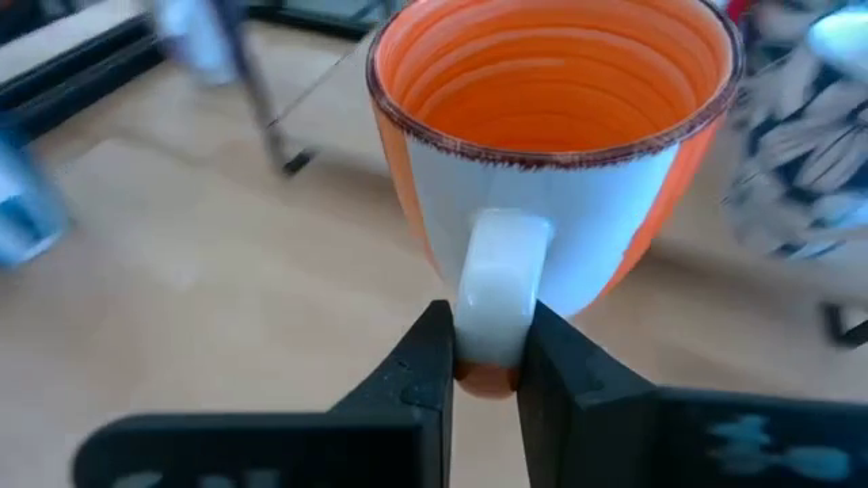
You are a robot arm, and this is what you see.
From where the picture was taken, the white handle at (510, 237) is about 9 cm away.
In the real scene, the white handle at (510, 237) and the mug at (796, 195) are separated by 21 cm, point to point.
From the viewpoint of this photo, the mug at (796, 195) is 22 cm away.
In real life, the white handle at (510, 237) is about 3 cm long.
